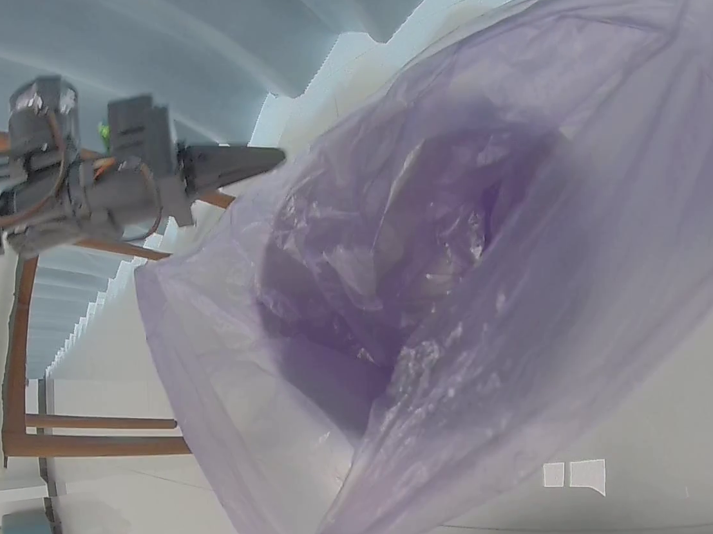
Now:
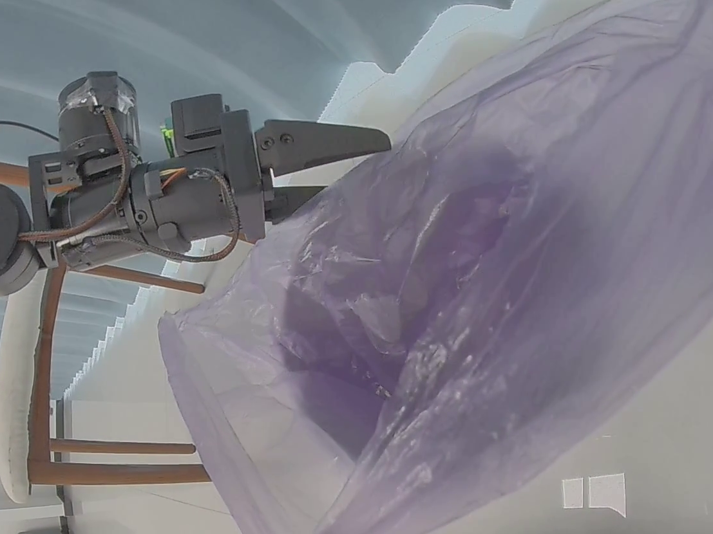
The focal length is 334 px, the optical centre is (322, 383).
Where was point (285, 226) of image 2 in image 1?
[263, 183]
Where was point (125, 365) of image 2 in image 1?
[107, 341]
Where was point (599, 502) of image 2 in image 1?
[580, 482]
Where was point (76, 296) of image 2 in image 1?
[54, 270]
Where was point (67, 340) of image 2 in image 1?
[47, 317]
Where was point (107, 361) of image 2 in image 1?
[89, 338]
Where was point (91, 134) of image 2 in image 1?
moved
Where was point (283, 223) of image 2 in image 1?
[258, 181]
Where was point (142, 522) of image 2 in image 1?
[125, 500]
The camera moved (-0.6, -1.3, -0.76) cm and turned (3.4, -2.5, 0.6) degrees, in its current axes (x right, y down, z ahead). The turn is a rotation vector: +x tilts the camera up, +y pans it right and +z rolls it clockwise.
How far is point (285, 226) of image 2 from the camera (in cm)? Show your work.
Match in image 1: (263, 183)
Lens distortion: too large to triangulate
Depth ≈ 19.8 cm
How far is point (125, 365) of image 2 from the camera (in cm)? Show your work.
Match in image 1: (107, 341)
Lens distortion: too large to triangulate
Depth ≈ 132.2 cm
